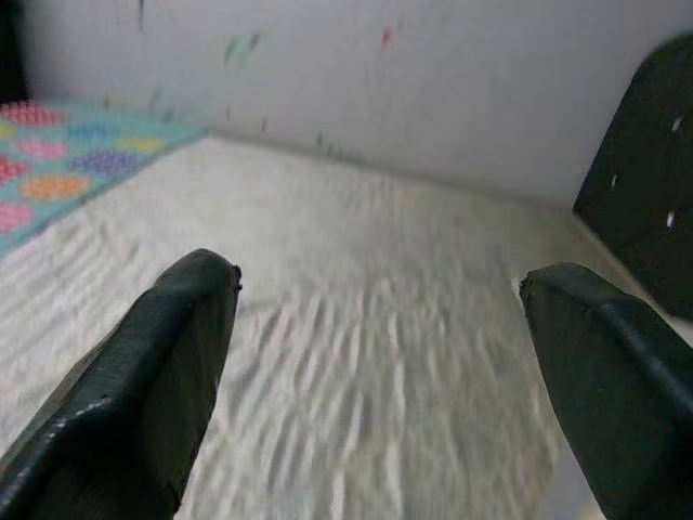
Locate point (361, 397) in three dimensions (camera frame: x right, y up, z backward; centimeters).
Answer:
(1.7, -19.1, -60.3)

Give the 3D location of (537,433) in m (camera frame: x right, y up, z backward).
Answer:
(0.259, -0.244, -0.610)

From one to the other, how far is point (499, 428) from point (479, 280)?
0.39 metres

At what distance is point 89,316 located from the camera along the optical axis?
2.098 ft

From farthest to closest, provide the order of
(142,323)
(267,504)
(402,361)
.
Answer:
(402,361)
(267,504)
(142,323)

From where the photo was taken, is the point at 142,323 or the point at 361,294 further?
the point at 361,294

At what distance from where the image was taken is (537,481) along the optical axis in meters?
0.54

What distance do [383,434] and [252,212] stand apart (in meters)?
0.62

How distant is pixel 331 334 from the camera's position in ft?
2.31

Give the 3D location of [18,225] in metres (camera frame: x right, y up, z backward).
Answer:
(-0.601, 0.055, -0.807)

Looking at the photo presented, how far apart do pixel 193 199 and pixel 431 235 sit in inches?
22.53

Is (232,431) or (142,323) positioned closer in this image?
(142,323)

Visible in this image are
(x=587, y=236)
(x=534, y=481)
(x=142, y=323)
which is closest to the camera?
(x=142, y=323)

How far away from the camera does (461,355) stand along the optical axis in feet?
2.37

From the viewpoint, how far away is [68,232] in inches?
32.31

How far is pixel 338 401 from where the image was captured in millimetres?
589

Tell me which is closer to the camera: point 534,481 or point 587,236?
point 534,481

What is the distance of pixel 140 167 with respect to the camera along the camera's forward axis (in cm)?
111.8

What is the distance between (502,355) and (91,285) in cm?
67.7

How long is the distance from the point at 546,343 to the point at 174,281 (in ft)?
0.25

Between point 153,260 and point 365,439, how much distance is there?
49.2cm

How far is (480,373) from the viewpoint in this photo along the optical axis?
0.69m

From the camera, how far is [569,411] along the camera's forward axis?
0.09 metres
